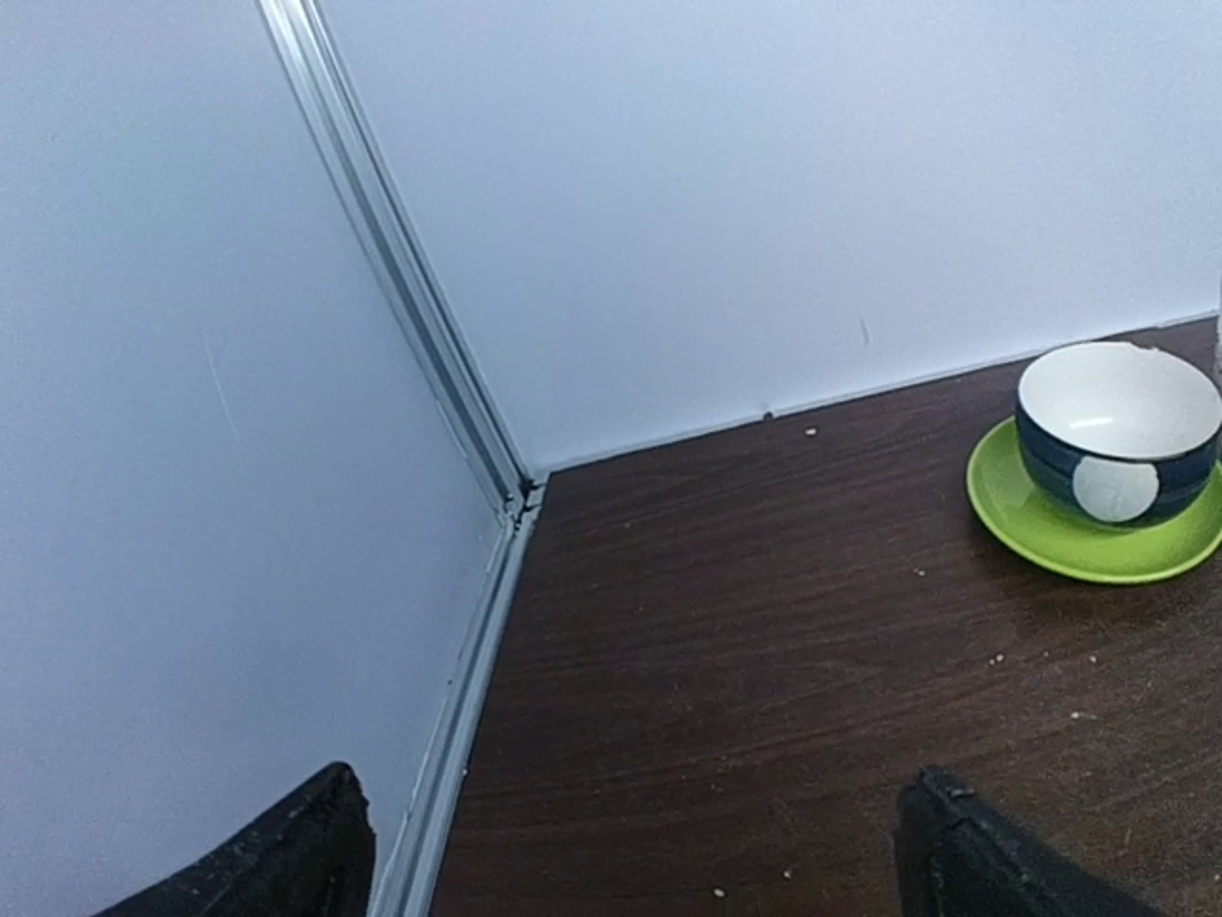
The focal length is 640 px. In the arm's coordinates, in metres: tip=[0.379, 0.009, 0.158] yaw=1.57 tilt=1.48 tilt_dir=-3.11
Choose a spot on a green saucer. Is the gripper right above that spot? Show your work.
Green saucer: at (1079, 549)
Going straight down, the gripper lands: below the image
Gap right in the image ≈ 0.184 m
Gap up in the image ≈ 0.153 m
Image right, in the arm's axes = (cos(yaw), sin(yaw)) = (cos(1.57), sin(1.57)) = (0.001, 1.000)
Image up, in the arm's axes = (-sin(yaw), cos(yaw)) = (-1.000, 0.001)
Move = gap right × image right + gap up × image up = 0.184 × (0.001, 1.000) + 0.153 × (-1.000, 0.001) = (-0.153, 0.184) m
New position = tip + move = (0.379, 0.009) + (-0.153, 0.184) = (0.226, 0.193) m
Length of the move = √((-0.153)² + 0.184²) = 0.239 m
Lined up (within 0.02 m)? 0.239 ≥ 0.02, so no
